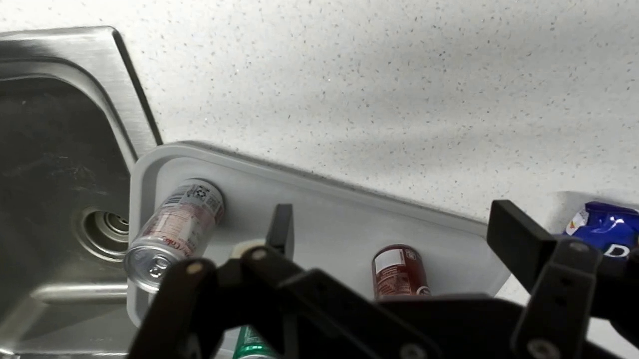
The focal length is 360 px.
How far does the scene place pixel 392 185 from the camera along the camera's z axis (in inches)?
14.71

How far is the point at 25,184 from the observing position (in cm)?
56.3

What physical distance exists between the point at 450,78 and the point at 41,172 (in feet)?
1.939

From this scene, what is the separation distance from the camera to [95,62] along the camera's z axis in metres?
0.326

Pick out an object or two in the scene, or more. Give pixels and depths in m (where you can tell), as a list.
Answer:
- red can (398, 271): 0.369 m
- green can (251, 344)

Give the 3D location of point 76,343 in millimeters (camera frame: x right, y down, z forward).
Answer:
(-405, 277, 598)

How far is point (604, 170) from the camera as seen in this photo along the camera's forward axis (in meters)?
0.352

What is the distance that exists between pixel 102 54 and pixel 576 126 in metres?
0.430

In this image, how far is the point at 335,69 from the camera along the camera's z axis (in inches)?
12.54

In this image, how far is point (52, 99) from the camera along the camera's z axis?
19.08 inches

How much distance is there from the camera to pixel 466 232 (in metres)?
0.393

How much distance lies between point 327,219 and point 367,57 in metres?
0.173

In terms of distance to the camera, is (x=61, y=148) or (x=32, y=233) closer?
(x=61, y=148)

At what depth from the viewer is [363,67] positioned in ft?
1.039

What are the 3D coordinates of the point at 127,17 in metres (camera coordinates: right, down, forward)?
(-0.165, -0.134, 0.308)

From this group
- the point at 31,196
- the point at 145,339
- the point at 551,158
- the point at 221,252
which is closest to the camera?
the point at 145,339

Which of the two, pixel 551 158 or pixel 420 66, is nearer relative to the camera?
pixel 420 66

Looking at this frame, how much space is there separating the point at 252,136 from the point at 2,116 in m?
0.408
